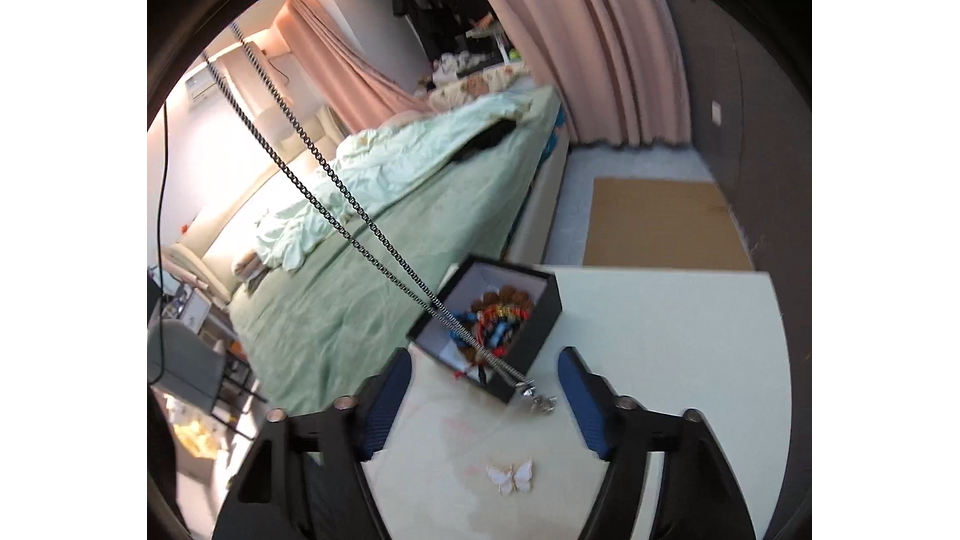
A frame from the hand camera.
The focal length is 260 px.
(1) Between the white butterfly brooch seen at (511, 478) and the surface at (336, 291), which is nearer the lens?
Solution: The white butterfly brooch seen at (511, 478)
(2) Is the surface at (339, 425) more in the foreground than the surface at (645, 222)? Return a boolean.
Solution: True
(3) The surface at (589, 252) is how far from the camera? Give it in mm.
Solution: 862 millimetres
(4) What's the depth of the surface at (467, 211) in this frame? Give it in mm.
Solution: 470 millimetres
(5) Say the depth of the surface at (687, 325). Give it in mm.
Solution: 184 millimetres
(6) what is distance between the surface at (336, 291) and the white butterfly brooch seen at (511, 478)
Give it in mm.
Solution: 465 millimetres
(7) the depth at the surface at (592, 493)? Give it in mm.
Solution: 135 millimetres
